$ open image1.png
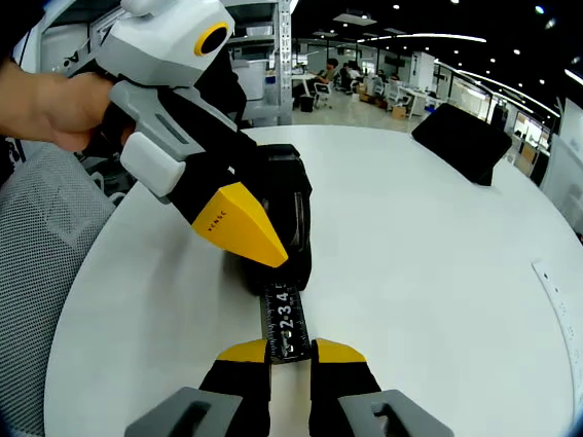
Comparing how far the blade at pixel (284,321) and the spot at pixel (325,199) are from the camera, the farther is the spot at pixel (325,199).
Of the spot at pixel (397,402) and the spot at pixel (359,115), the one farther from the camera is the spot at pixel (359,115).
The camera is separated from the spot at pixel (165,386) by 8.8 cm.
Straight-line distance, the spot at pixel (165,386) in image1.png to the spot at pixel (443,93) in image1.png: 604.4 cm.
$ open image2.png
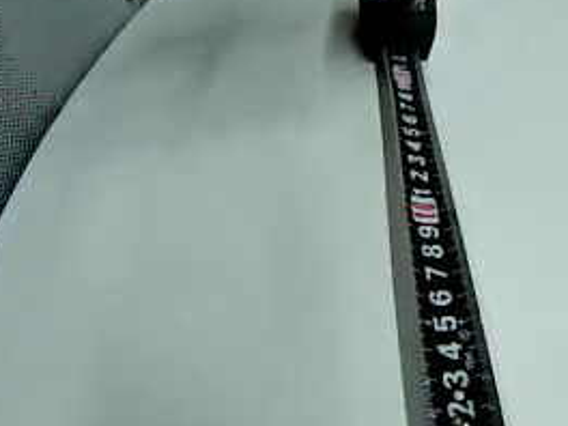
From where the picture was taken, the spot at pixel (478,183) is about 18.8 cm away.
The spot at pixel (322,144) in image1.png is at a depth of 36.7 cm.
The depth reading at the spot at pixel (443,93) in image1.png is 363.6 cm.
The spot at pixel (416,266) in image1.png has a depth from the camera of 16.0 cm.
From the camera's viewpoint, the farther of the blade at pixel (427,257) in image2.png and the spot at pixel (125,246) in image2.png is the spot at pixel (125,246) in image2.png.
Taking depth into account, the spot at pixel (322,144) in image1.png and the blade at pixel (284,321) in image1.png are 32.3 cm apart.
